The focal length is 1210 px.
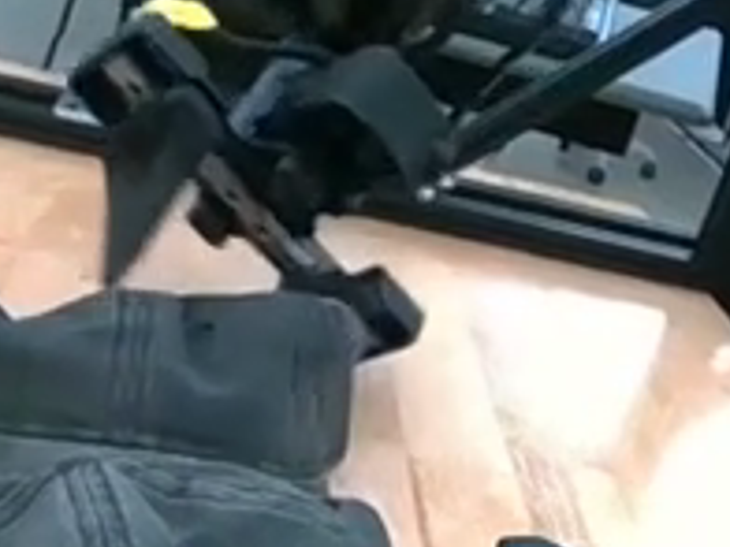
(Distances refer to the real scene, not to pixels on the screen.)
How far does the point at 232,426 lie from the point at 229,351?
0.024 m

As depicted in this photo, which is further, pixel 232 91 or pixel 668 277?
pixel 668 277

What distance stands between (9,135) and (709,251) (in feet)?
1.515

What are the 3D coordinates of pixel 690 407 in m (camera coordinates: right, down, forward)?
(0.166, 0.070, 0.637)

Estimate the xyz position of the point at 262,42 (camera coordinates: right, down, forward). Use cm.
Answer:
(-4.7, -10.3, 54.7)

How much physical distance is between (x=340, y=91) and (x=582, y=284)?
32.3 cm

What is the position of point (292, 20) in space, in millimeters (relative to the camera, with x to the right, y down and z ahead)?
(-34, -111, 543)

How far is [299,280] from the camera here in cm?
52.2

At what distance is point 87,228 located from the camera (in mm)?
647

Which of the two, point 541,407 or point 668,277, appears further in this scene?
point 668,277

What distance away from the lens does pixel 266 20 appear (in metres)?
0.552

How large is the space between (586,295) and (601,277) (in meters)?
0.045

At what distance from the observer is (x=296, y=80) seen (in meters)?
0.521

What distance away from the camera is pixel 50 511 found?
26.5 cm

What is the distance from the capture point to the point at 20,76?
79.2cm

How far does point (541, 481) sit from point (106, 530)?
0.956 ft

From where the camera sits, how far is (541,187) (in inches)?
34.50

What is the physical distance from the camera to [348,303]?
52.5cm

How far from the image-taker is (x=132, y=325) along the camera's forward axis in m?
0.369

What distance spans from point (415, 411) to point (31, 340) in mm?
230
